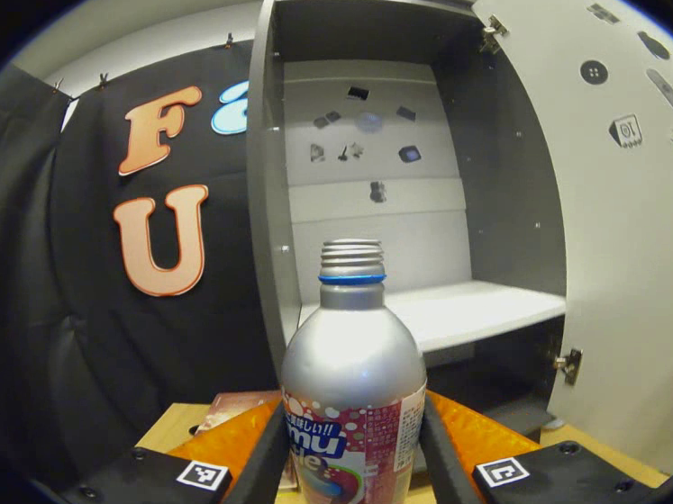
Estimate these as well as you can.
How far away does the silver bottle at x=354, y=389 sit from the point where this was shot, in inches? No need to be exact. Tell me briefly.
Answer: I'd say 4 in.
How far away does the open cabinet at x=268, y=210 sit from the point where this was shot, in inches? No need to be exact. Tell me briefly.
Answer: I'd say 10 in.
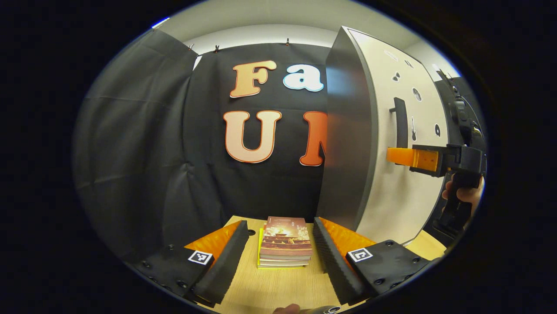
How far away does the cabinet door at x=391, y=144 sit from the point where this was shot, in inches? No need to be exact. Tell me briefly.
Answer: I'd say 9 in.
How far away does pixel x=285, y=91 sit from the point where this was shot, in inches? No need to be exact. Tell me briefly.
Answer: I'd say 29 in.
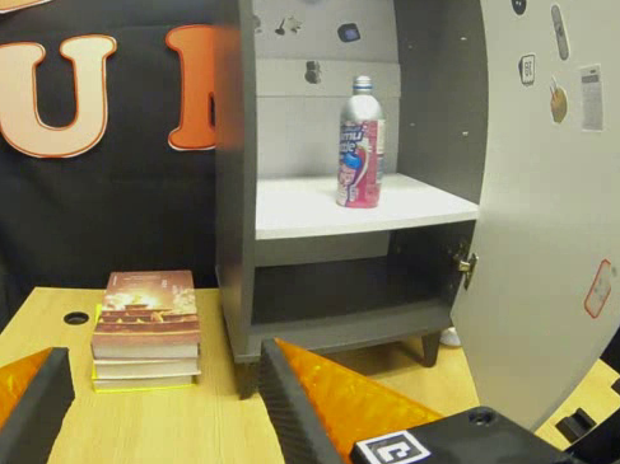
How far away does pixel x=416, y=392 sit from the point where this was shot, in inches? No need to be exact. Tell me briefly.
Answer: I'd say 25 in.
How far away does pixel x=191, y=200 sit from the point where this was shot, in inches? No need to be exact. Tell me briefly.
Answer: I'd say 37 in.
